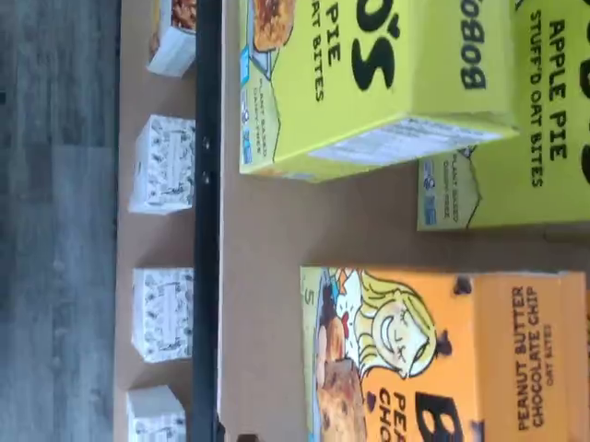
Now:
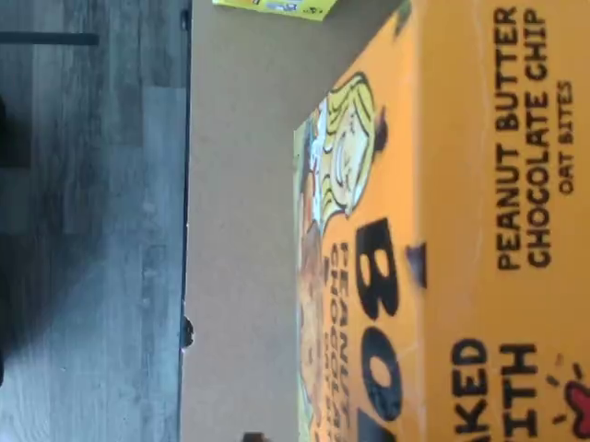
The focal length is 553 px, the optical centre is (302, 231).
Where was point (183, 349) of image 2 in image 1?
out of view
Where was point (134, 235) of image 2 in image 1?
[43, 294]
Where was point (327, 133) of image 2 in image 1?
[364, 302]
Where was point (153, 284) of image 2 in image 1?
[64, 343]
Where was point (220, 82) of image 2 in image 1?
[244, 231]
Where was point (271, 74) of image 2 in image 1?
[281, 222]
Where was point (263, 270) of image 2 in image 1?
[278, 375]
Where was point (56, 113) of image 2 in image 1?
out of view
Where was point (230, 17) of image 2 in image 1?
[250, 181]
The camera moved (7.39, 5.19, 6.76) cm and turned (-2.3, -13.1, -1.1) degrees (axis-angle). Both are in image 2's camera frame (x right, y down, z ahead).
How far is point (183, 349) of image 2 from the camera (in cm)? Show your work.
In image 1: out of view, so can't triangulate
Depth by eye ≈ 24.0 cm
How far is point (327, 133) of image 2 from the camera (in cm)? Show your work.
In image 1: (364, 302)
Lens distortion: small
With the camera's turn undone = (364, 302) rotated by (2.3, 13.1, 1.1) degrees = (496, 285)
Parallax in x = 496 − 327 = 169 px
Pixels from centre = 496 − 302 = 194 px
Depth = (focal length × move right − pixels from centre × move ahead) ÷ parallax = (553 × 7.39 − 194 × 6.76) ÷ 169 = (4086.67 − 1311.44) ÷ 169 = 2775.23 ÷ 169 = 16.4 cm
